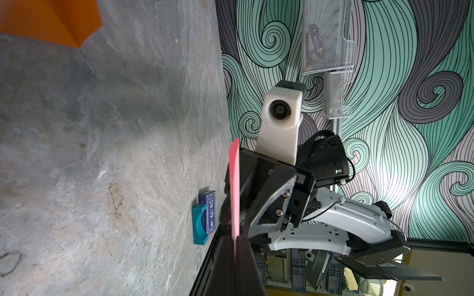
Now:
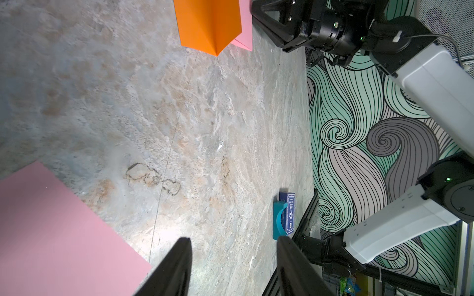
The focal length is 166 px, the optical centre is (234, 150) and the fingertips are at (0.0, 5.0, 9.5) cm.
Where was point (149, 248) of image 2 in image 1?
out of view
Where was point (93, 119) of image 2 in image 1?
out of view
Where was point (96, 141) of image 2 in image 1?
out of view
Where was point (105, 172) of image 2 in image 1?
out of view
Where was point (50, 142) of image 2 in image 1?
out of view
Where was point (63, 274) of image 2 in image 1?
out of view
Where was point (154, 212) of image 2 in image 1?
out of view
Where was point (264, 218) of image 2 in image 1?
[181, 228]
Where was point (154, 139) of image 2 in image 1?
out of view
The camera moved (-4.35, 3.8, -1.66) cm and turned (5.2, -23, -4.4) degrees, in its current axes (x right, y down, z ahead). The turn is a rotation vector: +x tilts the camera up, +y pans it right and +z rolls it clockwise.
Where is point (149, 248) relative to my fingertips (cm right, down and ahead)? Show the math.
In image 1: out of view, so can't triangulate
Estimated depth ≈ 15.7 cm
Right of the camera ≈ -8.0 cm
Down from the camera ≈ 8.7 cm
Offset = (right, down, depth) - fingertips = (-8.0, 8.7, 15.7) - (0.0, 5.0, 9.5) = (-8.0, 3.7, 6.2) cm
Would closing now pinch that exact spot? no
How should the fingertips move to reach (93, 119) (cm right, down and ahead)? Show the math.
In image 1: out of view, so can't triangulate
Estimated depth ≈ 12.6 cm
Right of the camera ≈ -10.7 cm
Down from the camera ≈ -2.2 cm
Offset = (right, down, depth) - fingertips = (-10.7, -2.2, 12.6) - (0.0, 5.0, 9.5) = (-10.7, -7.2, 3.1) cm
Would closing now pinch that exact spot? no
